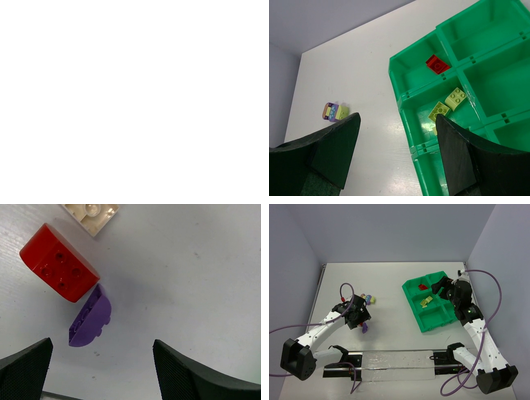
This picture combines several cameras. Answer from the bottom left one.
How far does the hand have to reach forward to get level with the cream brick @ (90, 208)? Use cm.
8.0 centimetres

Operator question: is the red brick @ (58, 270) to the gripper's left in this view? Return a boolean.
true

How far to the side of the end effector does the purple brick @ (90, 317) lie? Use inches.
left: 0.5 inches

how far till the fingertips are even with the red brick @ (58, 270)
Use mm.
42 millimetres

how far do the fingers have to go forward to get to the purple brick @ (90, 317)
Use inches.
1.4 inches

